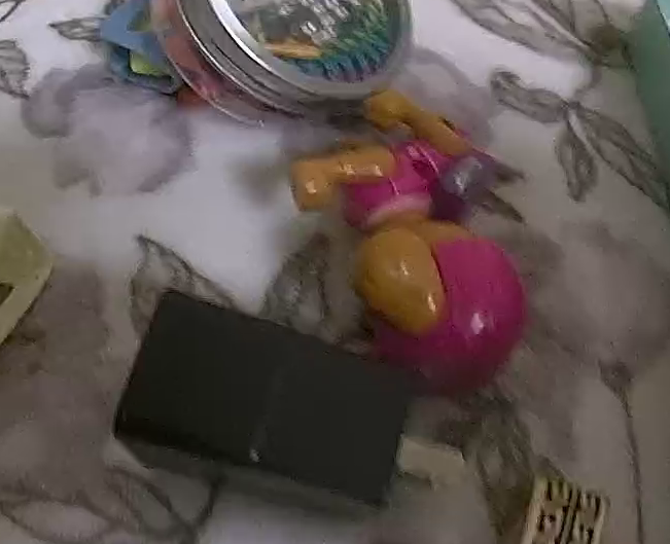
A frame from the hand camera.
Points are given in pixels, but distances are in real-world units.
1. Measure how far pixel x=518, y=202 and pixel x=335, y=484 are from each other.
Approximately 10.9 cm.
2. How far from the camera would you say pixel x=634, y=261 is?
Approximately 17.5 cm.
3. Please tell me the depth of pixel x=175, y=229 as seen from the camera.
Approximately 16.8 cm.
